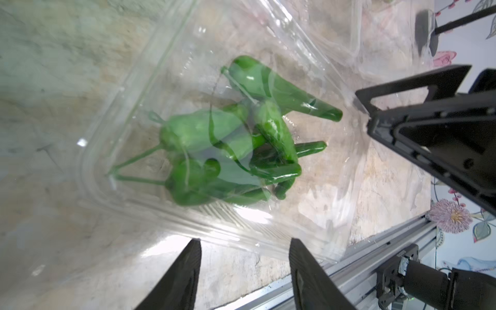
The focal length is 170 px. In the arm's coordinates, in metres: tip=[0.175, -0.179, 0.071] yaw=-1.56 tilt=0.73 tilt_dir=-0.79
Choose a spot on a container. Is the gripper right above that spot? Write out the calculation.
Container: pixel (207, 31)
Spot straight below the gripper: (206, 215)
Error right in the picture ≈ 0.001 m
Error up in the picture ≈ 0.145 m
Picture right, in the arm's axes = (cos(yaw), sin(yaw)) = (cos(-1.56), sin(-1.56)) = (0.011, -1.000)
Picture up, in the arm's axes = (-sin(yaw), cos(yaw)) = (1.000, 0.011)
Move = error right × picture right + error up × picture up = 0.001 × (0.011, -1.000) + 0.145 × (1.000, 0.011) = (0.145, 0.001) m
New position = tip + move = (0.175, -0.179) + (0.145, 0.001) = (0.320, -0.178) m
Length of the move = √(0.145² + 0.001²) = 0.145 m
Lined up (within 0.02 m)? 0.145 ≥ 0.02, so no
